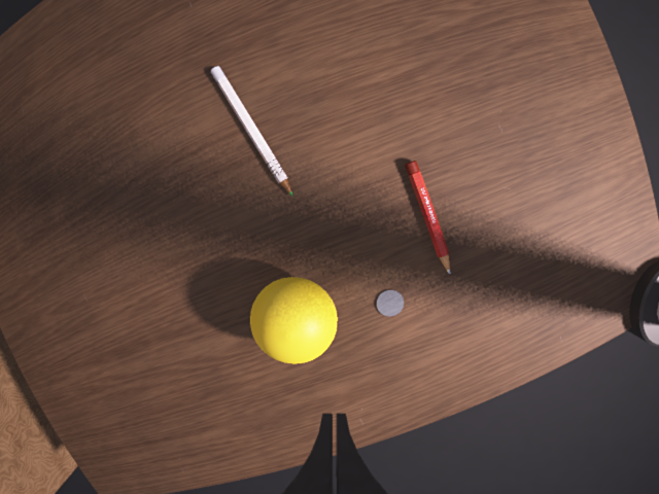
- distance camera the pencil at (x=428, y=212)
- Roughly 32 cm.
- Depth check: is the coin at (x=389, y=303) in front of the ball at (x=293, y=320) from the camera's point of view? Return a boolean.
- False
- What depth would a depth sensor at the camera report for pixel (x=152, y=10)?
- Roughly 31 cm.
- What's nearer the camera in this picture, pixel (x=478, y=442) or pixel (x=200, y=390)?
- Pixel (x=200, y=390).
- Pixel (x=555, y=394) is how far from the camera?
- Roughly 111 cm.
- Pixel (x=312, y=429) — depth?
- Roughly 36 cm.
- Is pixel (x=430, y=211) less than 20 cm from the camera? Return a boolean.
- False
